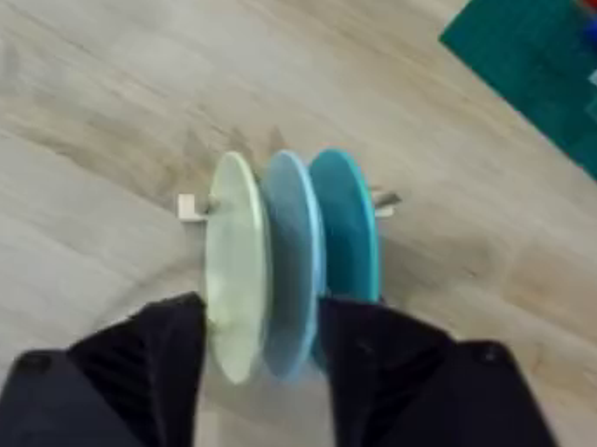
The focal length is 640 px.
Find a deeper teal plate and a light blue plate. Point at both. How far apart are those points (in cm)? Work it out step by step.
Deeper teal plate: at (341, 186), depth: about 28.5 cm
Light blue plate: at (287, 184), depth: about 29.5 cm
Difference in the image plane: about 2.4 cm
Depth difference = 29.5 - 28.5 = 1.0 cm
Distance = sqrt(difference in the image plane^2 + depth difference^2) = sqrt(2.4^2 + 1.0^2) = 2.6 cm
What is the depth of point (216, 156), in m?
0.378
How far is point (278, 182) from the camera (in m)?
0.305
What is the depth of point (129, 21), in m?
0.372
